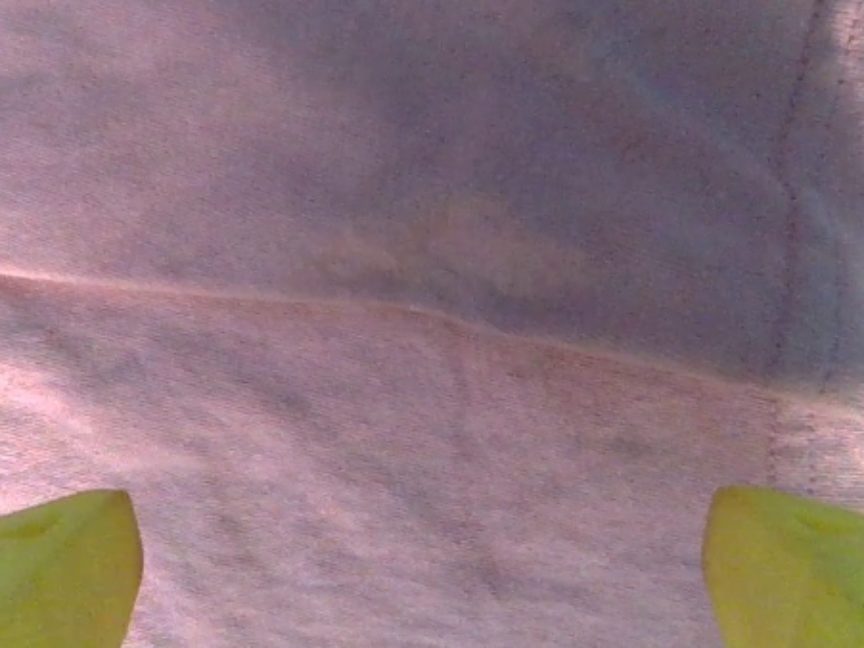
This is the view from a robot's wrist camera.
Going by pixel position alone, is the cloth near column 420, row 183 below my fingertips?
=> No.
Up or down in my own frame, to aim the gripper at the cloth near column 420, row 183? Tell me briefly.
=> You'd move up.
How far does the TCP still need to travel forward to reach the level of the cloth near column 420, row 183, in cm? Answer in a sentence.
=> The approach depth from the fingertips to the cloth near column 420, row 183 is about 5.5 cm.
